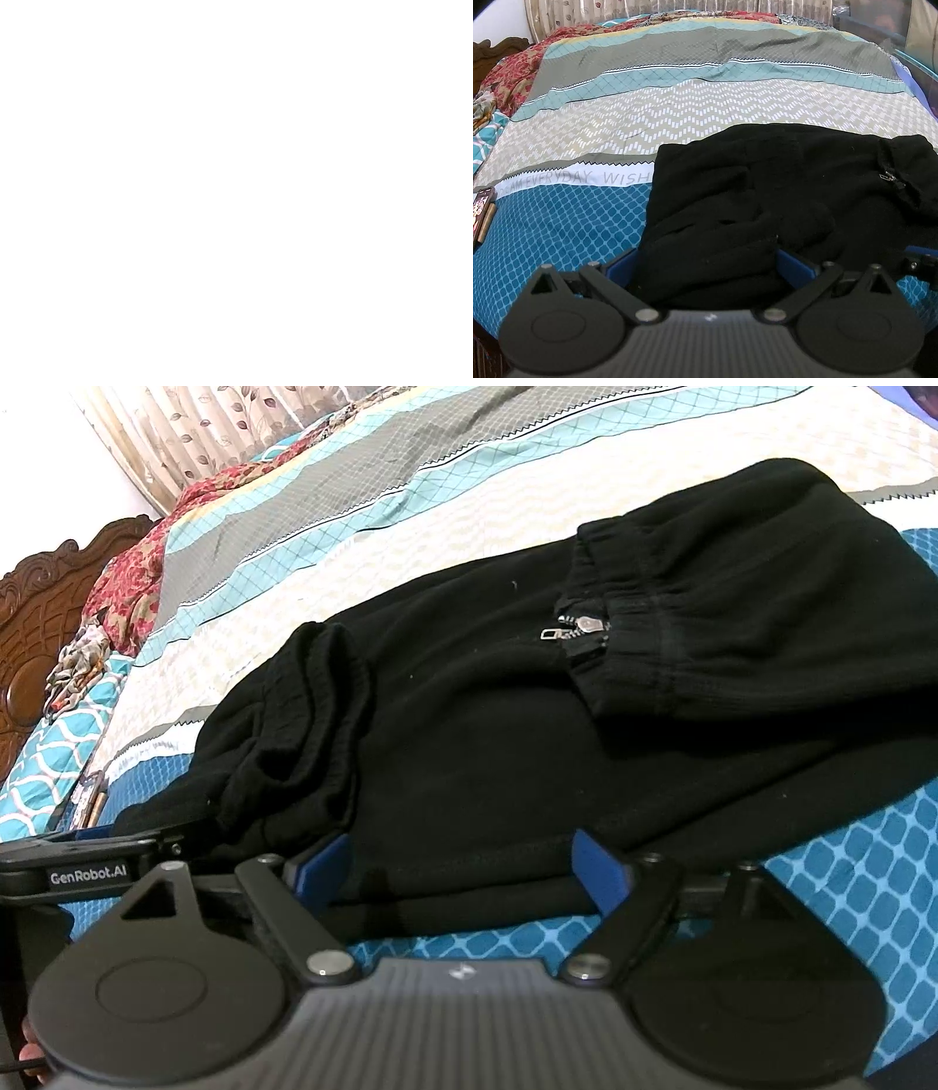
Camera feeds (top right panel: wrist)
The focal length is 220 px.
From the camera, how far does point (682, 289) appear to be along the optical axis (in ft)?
0.429

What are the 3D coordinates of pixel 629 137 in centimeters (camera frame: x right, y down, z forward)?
(-12.8, -9.7, 31.0)

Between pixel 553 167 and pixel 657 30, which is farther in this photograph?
pixel 657 30

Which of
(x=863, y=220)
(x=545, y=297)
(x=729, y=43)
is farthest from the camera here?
(x=729, y=43)

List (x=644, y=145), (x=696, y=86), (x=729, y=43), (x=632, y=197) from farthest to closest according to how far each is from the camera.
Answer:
(x=729, y=43) → (x=696, y=86) → (x=644, y=145) → (x=632, y=197)

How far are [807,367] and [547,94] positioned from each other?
2.508 feet

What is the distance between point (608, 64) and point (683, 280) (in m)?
0.638

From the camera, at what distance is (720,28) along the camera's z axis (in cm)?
53.5

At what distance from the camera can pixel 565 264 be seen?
7.04 inches

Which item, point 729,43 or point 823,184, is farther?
point 729,43

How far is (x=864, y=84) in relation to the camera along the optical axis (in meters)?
0.451

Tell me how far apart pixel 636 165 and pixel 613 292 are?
231 millimetres

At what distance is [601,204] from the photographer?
23.1 centimetres

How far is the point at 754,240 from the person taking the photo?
0.480 feet

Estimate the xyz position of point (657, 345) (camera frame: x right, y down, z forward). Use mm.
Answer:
(-15, 40, 48)

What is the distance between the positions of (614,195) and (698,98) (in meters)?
0.265

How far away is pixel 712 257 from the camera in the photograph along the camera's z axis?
139 millimetres

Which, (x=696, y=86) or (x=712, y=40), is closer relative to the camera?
(x=696, y=86)

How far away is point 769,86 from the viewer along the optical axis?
420mm

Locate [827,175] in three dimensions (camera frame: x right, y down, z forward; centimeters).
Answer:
(13.0, -2.7, 21.7)

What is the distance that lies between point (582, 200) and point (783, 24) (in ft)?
2.924

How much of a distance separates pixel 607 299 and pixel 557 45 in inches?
38.97

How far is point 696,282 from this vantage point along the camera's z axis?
0.428 ft
